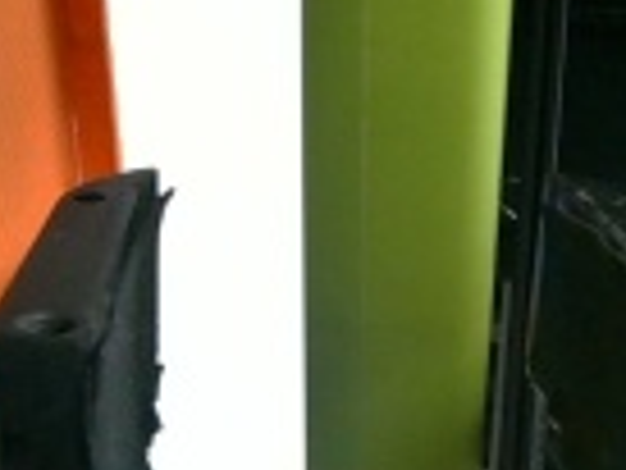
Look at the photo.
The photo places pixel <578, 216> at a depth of 9.6 cm.
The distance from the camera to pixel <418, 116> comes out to 7.4 cm.
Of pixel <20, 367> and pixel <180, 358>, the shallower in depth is pixel <20, 367>.
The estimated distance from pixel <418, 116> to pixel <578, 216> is 2.9 cm.
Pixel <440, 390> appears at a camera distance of 8.1 cm.
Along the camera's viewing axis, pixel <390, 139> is 7.5 cm out.
